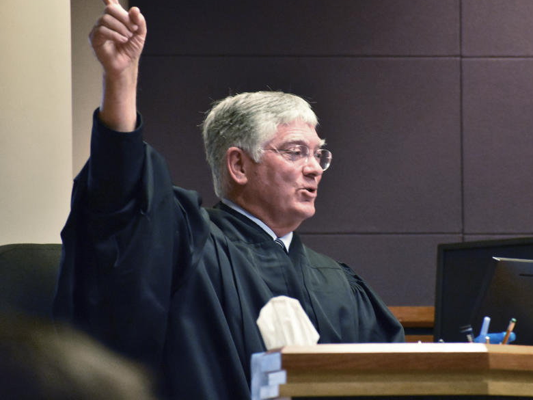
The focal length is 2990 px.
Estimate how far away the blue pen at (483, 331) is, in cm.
507.0
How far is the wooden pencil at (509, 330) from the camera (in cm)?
503.4
